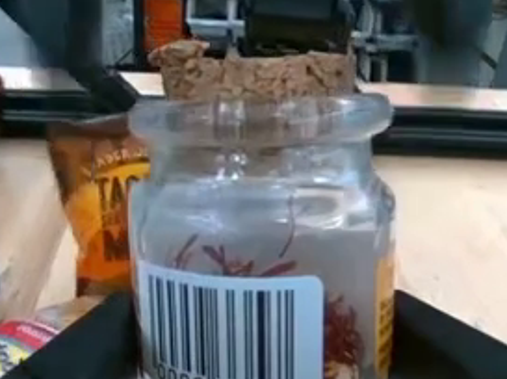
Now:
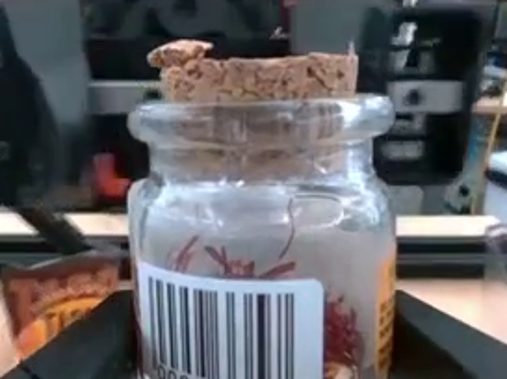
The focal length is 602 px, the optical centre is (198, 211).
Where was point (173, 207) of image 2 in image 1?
moved
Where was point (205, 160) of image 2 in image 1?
moved
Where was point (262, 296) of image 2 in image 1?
moved
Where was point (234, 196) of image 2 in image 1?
moved
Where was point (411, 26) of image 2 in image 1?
out of view
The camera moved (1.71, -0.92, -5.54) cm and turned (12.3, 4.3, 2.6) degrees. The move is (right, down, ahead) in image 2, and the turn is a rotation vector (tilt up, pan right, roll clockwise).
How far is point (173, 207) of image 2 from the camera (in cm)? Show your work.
Same point in image 1: it moved, so can't triangulate
Depth by eye ≈ 8.3 cm
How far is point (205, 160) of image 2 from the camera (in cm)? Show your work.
Same point in image 1: it moved, so can't triangulate
Depth by eye ≈ 8.1 cm
